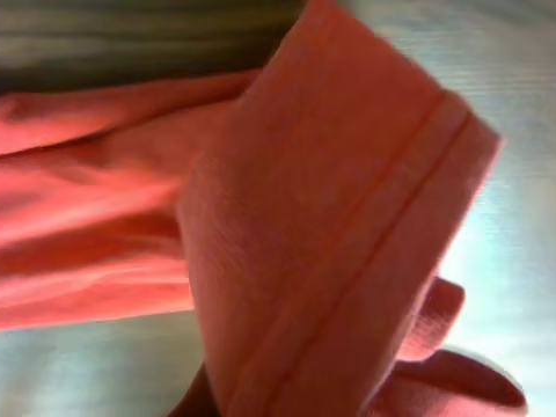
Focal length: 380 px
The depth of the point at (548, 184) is 214 mm.
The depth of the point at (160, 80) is 155 mm.
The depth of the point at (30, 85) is 149 mm.
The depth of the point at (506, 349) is 304 mm.
